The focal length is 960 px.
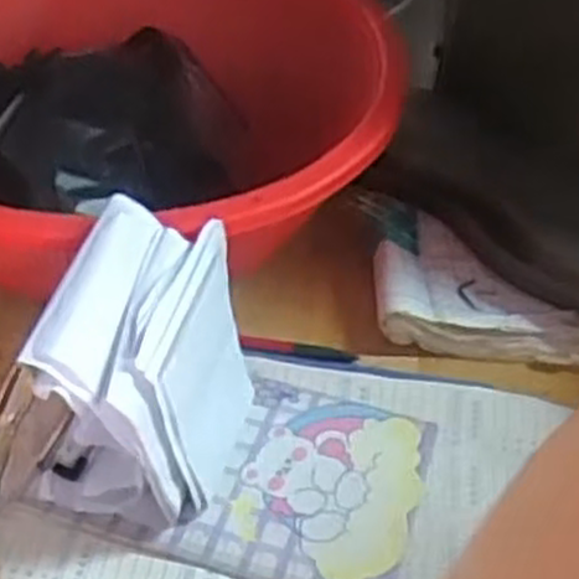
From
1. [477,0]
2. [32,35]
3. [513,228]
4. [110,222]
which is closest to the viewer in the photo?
[110,222]

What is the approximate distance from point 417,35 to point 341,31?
433 millimetres

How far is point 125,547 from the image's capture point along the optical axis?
1.690 ft

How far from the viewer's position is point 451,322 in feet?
2.178

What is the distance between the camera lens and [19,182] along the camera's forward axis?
0.593 metres

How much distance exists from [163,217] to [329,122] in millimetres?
421

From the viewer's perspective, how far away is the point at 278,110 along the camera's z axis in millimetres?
901

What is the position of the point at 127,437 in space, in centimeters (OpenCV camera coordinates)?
(-8.0, 7.2, 46.3)

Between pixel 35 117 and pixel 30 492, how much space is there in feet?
0.820

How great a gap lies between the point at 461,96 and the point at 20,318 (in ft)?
1.279

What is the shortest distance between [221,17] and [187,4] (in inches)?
1.21

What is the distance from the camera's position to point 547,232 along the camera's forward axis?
646 mm

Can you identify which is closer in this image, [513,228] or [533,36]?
[513,228]

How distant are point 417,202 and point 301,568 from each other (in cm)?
34.1

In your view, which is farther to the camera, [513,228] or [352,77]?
[352,77]

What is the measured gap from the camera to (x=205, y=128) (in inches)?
27.31

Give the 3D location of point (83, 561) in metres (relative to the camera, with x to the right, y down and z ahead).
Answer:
(-0.112, 0.148, 0.509)

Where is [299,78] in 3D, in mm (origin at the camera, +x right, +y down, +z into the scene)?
(7, -187, 882)

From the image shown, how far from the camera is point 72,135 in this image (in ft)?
2.106

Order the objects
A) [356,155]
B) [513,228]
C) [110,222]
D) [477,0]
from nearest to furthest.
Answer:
[110,222] < [356,155] < [513,228] < [477,0]

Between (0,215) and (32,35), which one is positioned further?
(32,35)

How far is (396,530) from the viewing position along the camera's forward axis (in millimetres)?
543

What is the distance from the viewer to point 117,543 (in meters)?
0.516
